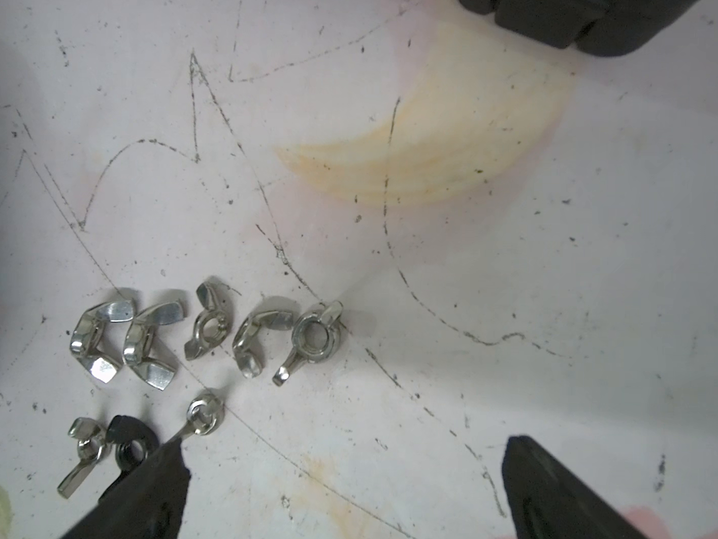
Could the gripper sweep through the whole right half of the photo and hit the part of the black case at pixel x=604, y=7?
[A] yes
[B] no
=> A
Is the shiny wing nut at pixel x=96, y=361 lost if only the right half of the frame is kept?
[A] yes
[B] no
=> A
